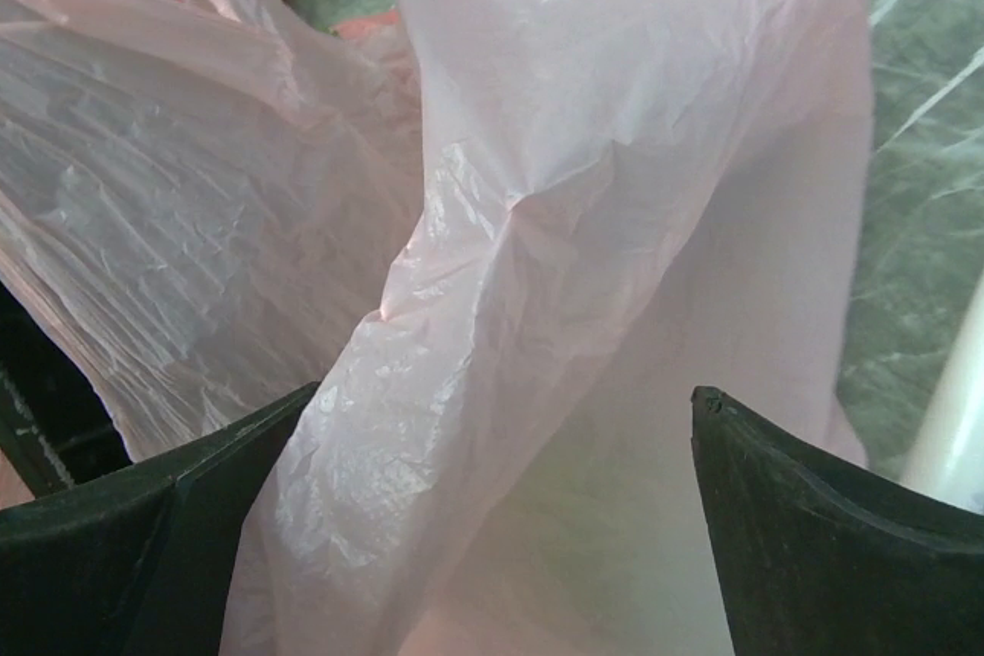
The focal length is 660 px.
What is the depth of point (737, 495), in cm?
11.4
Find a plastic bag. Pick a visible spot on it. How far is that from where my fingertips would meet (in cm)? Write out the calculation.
Where the fingertips would meet: pixel (509, 400), depth ≈ 14.9 cm
Plastic bag: pixel (511, 598), depth ≈ 25.4 cm
Forward = object depth − fingertip depth = 25.4 − 14.9 = 10.5 cm
Right of the fingertips ≈ -0.3 cm
Down from the fingertips ≈ 9.0 cm
Straight-line distance = √(forward² + right² + down²) = √(10.5² + (-0.3)² + 9.0²) = 13.8 cm
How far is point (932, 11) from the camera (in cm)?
25.2
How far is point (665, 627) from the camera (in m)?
0.243
